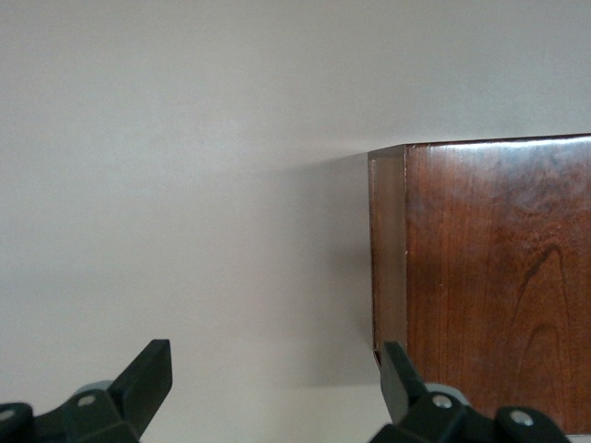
<question>What's the depth of the spot at 262,354 in this frame, in inches? Round it.</question>
<answer>25 in.</answer>
<question>Find the depth of the spot at 397,197. [inches] Round it.</question>
<answer>16 in.</answer>
<question>Could you check if the spot at 434,63 is closer to the camera than 35 in?</question>
<answer>Yep.</answer>
<question>What is the distance between the camera and the spot at 47,101, in inches? Round it.</question>
<answer>22 in.</answer>
<question>The spot at 340,288 — depth, in inches? Round it.</question>
<answer>24 in.</answer>
<question>Please report the distance between the lens and the spot at 259,329. [inches] Round it.</question>
<answer>25 in.</answer>
<question>Tell me the distance from the camera to the spot at 236,62. [inches] Round it.</question>
<answer>22 in.</answer>
